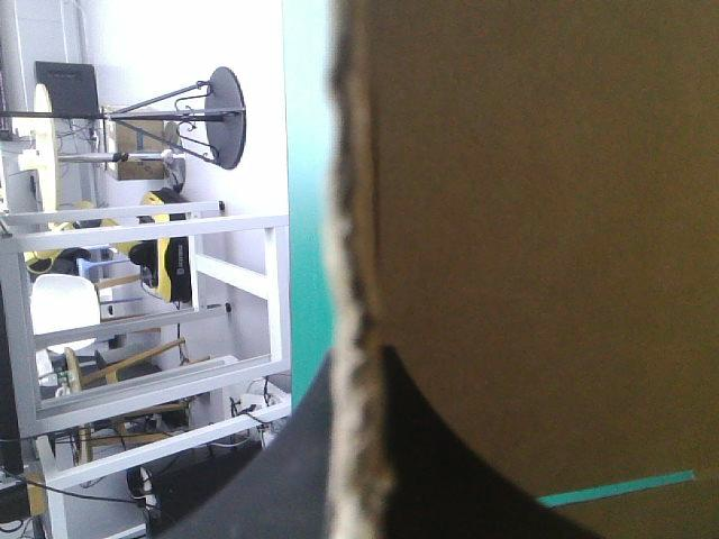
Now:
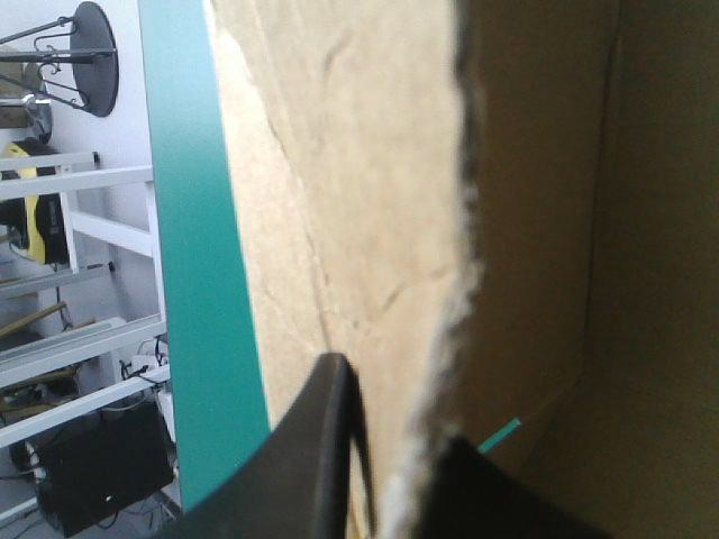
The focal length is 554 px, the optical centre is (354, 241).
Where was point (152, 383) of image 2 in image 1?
[258, 422]
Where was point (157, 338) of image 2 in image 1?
[266, 378]
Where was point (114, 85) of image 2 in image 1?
[241, 141]
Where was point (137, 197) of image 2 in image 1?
[257, 242]
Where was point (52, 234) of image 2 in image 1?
[178, 274]
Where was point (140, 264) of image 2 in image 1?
[255, 306]
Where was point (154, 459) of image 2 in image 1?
hidden
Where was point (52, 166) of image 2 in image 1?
[182, 213]
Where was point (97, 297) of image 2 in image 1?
[212, 335]
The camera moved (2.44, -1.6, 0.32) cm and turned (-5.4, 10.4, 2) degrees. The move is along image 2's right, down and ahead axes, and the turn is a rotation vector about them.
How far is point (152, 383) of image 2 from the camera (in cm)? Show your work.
In image 1: (258, 422)
Lens distortion: small
Corrected for the turn = (258, 422) rotated by (5.4, -10.4, -2) degrees = (160, 378)
Shift in x = 160 - 152 = 8 px, too small to triangulate
Depth ≈ 198.7 cm
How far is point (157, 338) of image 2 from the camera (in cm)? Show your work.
In image 1: (266, 378)
Lens distortion: small
Corrected for the turn = (266, 378) rotated by (5.4, -10.4, -2) degrees = (166, 333)
Shift in x = 166 - 157 = 9 px, too small to triangulate
Depth ≈ 209.1 cm
